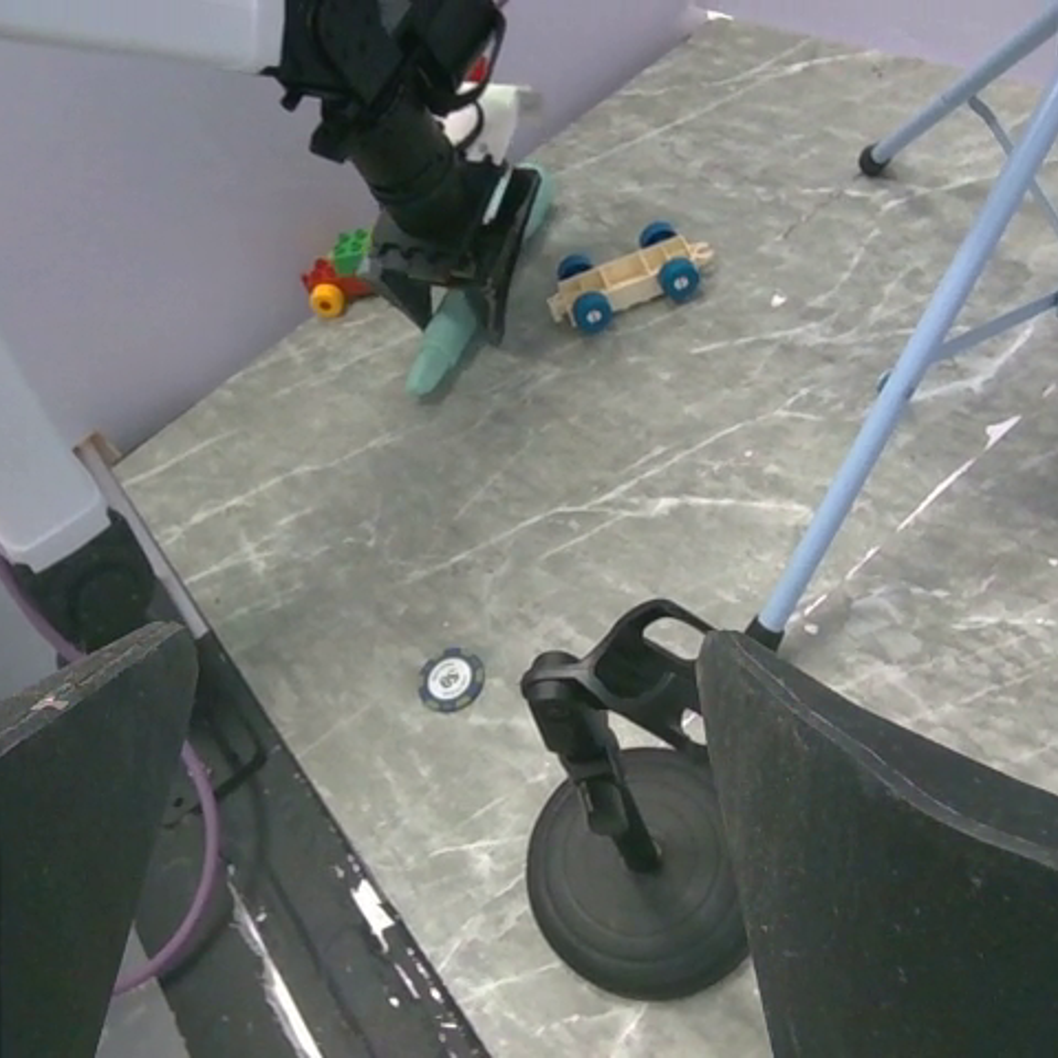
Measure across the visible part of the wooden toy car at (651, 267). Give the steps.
True size: about 12.3 cm
Opposite edges: (549, 305), (710, 247)
Size in pixels = sqrt((710 - 549)^2 + (305 - 247)^2) = 171 px
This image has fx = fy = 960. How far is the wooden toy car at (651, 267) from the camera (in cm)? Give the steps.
Depth = focal length * true size / size in pixels = 960 * 12.3 / 171 = 69.1 cm
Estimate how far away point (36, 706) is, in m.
0.104
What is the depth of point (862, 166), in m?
0.692
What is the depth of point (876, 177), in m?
0.692
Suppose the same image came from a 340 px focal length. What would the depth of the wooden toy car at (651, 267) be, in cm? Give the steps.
Depth = focal length * true size / size in pixels = 340 * 12.3 / 171 = 24.5 cm
